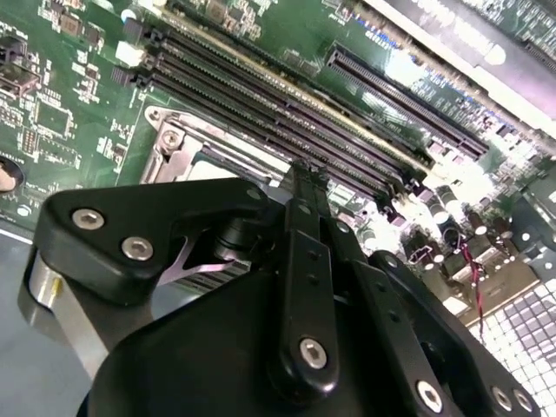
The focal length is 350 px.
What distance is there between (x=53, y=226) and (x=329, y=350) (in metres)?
0.06

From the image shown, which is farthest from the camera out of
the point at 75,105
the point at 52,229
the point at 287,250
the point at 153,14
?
the point at 75,105

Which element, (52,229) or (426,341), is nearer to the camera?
(52,229)

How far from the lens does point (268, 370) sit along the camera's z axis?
0.204 ft

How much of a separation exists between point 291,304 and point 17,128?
185 millimetres

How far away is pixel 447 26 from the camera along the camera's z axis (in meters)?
0.08

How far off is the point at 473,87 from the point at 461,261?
5.86 inches

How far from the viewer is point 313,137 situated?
0.17 m

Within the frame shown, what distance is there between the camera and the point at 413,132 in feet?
0.56

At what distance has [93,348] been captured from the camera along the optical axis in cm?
6.6

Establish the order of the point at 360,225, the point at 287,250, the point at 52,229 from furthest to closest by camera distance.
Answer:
the point at 360,225, the point at 287,250, the point at 52,229

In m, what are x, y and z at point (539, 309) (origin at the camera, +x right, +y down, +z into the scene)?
(0.134, 0.052, 0.173)

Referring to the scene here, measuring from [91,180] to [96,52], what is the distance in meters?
0.07

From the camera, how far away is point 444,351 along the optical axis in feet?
0.30

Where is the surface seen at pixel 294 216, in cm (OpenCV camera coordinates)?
(0.6, 0.3, 11.1)

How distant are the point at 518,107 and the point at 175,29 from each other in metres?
0.13

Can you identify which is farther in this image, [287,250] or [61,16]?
[61,16]

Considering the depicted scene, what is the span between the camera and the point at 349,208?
199mm

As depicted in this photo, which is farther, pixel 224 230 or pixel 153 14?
pixel 153 14

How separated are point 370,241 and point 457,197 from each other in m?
0.05

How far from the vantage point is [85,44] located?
15.1 centimetres

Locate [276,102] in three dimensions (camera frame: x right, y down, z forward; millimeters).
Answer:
(0, -48, 159)

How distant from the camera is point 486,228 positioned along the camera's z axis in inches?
7.45
